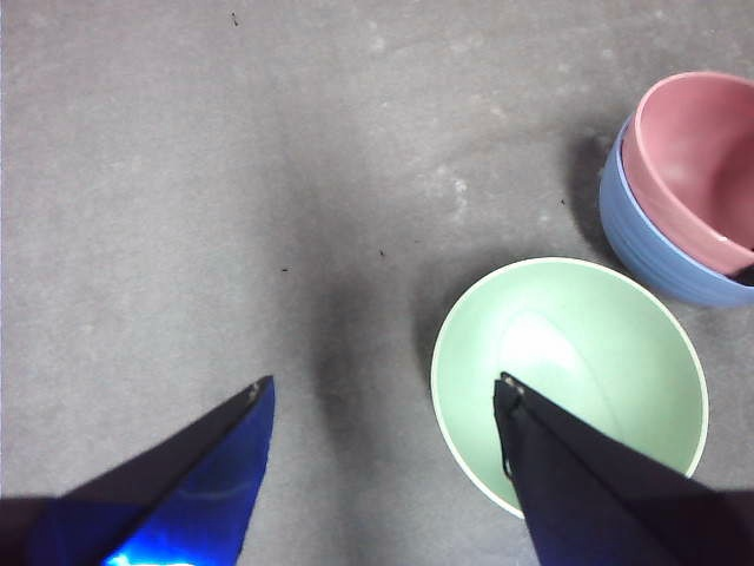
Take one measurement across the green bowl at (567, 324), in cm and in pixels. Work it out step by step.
Real size ~ 14.1 cm
Opposite edges: (434, 409), (692, 348)
Size in pixels = sqrt((692 - 434)**2 + (409 - 348)**2) = 265 px
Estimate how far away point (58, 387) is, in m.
0.376
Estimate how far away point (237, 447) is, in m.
0.105
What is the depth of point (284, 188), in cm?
43.0
